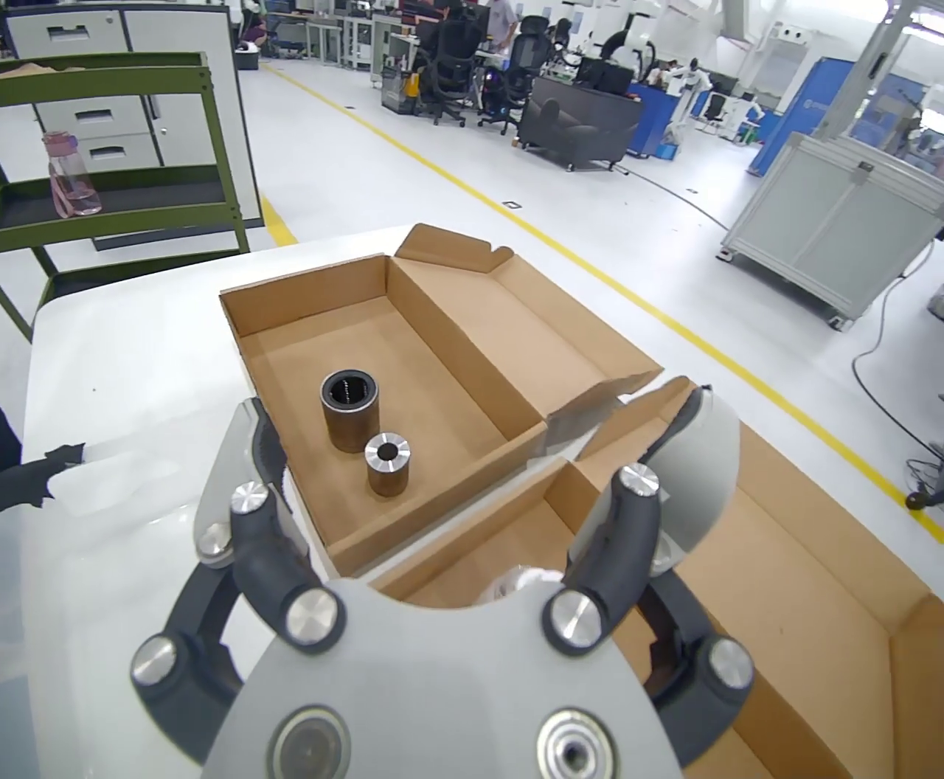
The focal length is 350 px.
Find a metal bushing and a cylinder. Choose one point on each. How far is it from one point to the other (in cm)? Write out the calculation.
Metal bushing: pixel (349, 393), depth: about 32.8 cm
Cylinder: pixel (388, 453), depth: about 31.1 cm
Difference in the image plane: about 6.5 cm
Depth difference = 32.8 - 31.1 = 1.7 cm
Total distance = sqrt(difference in the image plane^2 + depth difference^2) = sqrt(6.5^2 + 1.7^2) = 6.7 cm
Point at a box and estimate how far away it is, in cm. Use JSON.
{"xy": [490, 366], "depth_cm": 37.0}
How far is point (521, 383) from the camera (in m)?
0.356
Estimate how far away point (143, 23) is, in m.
1.045
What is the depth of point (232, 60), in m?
1.265
